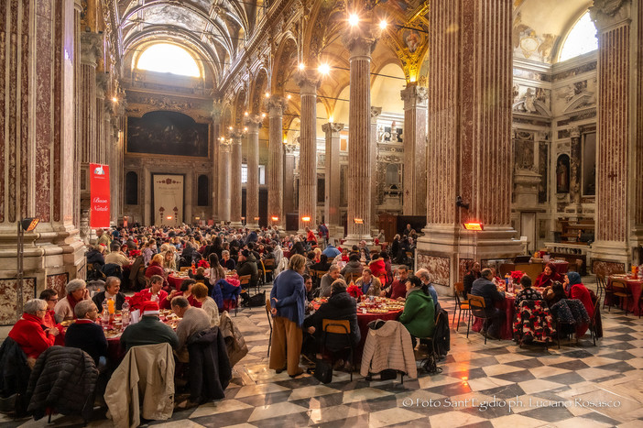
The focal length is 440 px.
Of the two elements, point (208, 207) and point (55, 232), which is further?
point (208, 207)

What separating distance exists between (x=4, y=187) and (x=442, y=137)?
746 cm

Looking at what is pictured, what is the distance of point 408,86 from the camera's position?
19625mm

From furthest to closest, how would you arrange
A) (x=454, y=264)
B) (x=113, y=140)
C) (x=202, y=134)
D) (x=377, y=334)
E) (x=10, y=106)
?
(x=202, y=134) → (x=113, y=140) → (x=454, y=264) → (x=10, y=106) → (x=377, y=334)

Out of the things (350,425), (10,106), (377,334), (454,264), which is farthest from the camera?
(454,264)

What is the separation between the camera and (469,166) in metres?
8.63

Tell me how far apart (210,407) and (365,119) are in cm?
1147

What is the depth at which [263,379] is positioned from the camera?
15.9 ft

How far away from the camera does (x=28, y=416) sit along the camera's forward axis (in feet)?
12.9

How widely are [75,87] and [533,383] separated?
362 inches

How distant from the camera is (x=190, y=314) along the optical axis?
4113 millimetres

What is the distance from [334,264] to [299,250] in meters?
4.89

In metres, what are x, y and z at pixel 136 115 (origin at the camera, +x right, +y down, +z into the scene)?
(-13.90, -7.38, 33.34)

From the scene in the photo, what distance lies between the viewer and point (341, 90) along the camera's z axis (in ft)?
91.7

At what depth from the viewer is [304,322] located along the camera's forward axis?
5.13m

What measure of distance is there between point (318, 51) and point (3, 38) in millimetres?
13752

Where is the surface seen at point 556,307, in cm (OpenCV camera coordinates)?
(314, 125, 591)

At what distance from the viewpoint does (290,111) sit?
32.5m

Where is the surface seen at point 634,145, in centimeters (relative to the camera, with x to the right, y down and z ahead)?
(748, -164, 1059)

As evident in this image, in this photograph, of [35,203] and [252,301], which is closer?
[35,203]

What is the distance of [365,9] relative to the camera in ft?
45.8

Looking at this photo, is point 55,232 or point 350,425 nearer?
point 350,425

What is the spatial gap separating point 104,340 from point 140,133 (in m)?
32.8
